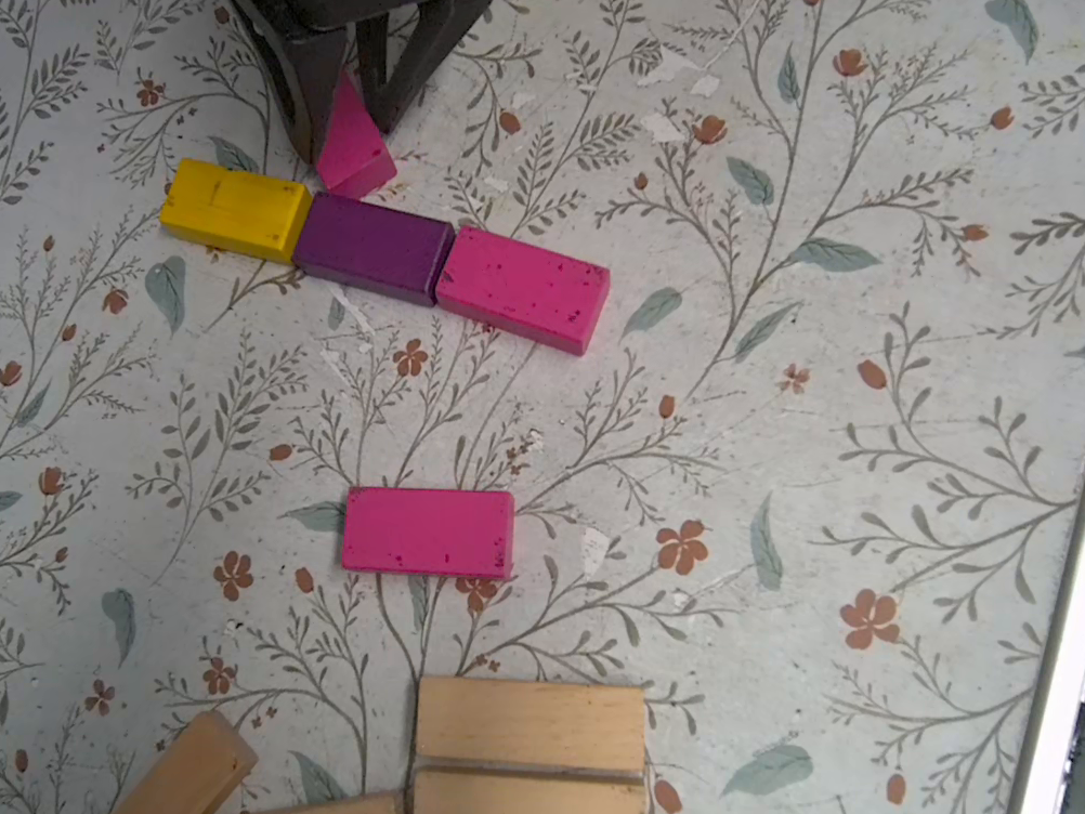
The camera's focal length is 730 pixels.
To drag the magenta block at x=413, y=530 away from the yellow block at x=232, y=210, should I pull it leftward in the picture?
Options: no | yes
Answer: no
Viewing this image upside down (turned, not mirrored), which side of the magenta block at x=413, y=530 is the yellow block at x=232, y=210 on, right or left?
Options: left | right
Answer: right
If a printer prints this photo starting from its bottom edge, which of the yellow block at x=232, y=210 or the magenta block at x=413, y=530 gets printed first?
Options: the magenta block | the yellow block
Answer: the magenta block
